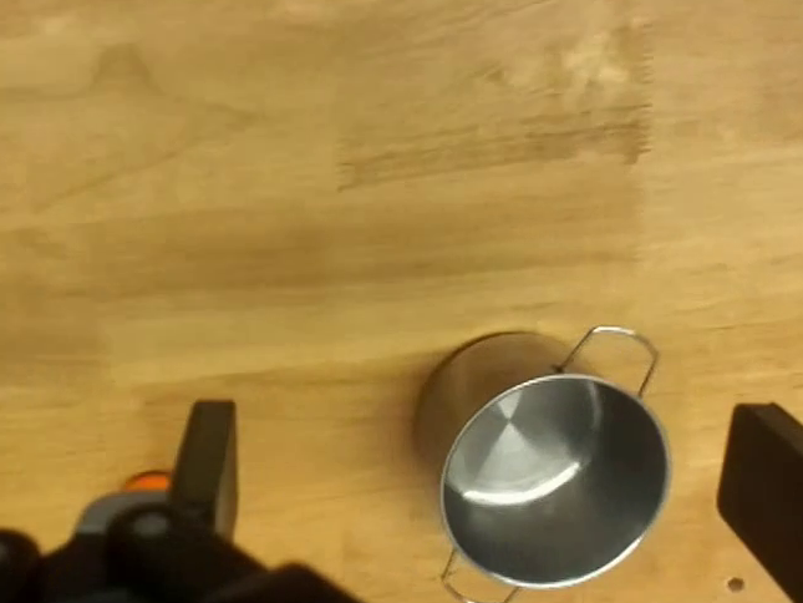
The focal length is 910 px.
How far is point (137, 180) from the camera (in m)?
0.383
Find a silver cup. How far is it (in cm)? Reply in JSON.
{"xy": [539, 440], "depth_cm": 42.9}
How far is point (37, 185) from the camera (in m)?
0.382
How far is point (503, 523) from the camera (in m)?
0.420
